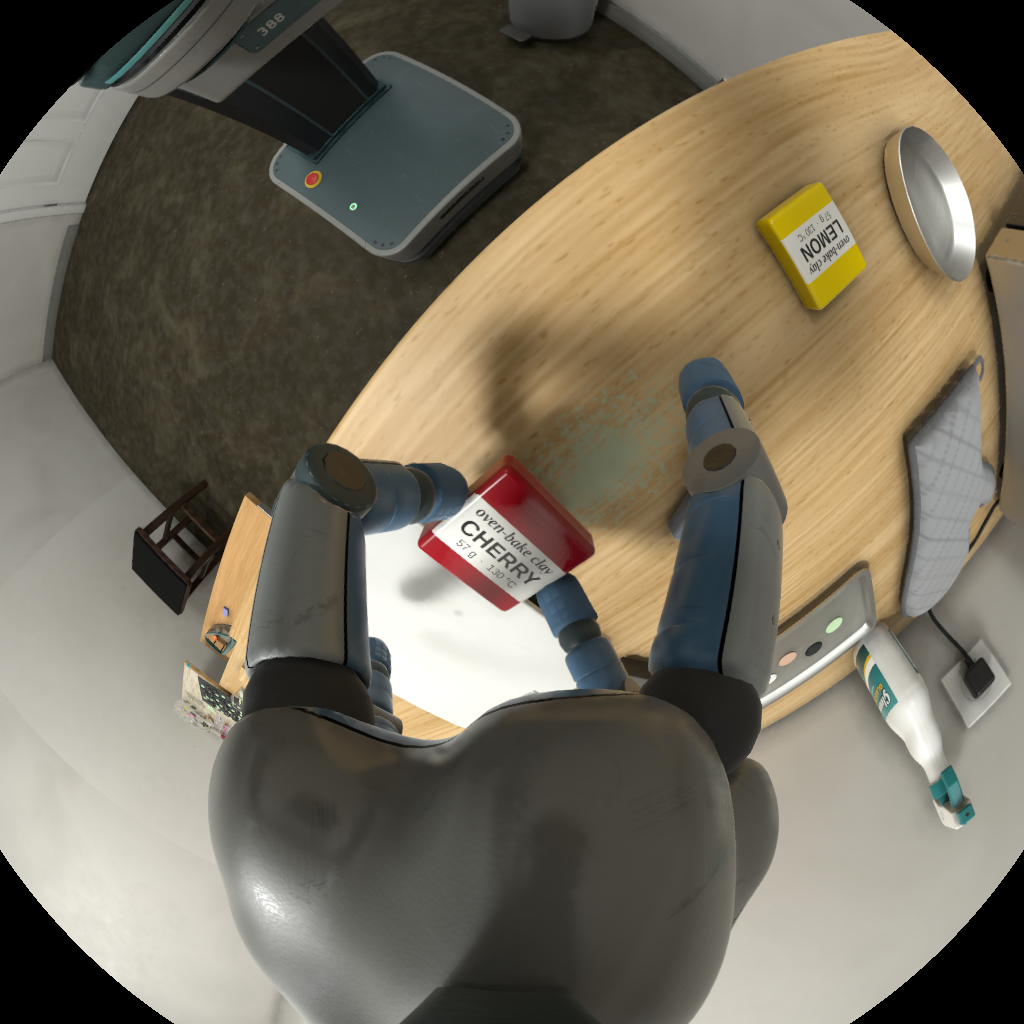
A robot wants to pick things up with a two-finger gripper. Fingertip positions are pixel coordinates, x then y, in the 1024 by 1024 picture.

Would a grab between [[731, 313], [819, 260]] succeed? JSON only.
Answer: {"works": false, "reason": "finger_hits_object"}

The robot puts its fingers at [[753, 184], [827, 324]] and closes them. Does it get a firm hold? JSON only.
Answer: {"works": true}

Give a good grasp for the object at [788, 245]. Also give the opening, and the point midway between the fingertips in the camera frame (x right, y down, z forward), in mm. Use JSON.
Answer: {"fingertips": [[770, 183], [840, 303]], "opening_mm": 77, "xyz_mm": [157, -141, 112]}

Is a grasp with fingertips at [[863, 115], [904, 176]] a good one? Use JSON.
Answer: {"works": true}

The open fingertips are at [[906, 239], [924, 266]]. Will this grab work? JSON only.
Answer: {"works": false, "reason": "too_narrow"}

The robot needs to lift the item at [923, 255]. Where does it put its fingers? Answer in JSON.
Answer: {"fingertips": [[866, 188], [908, 186]]}

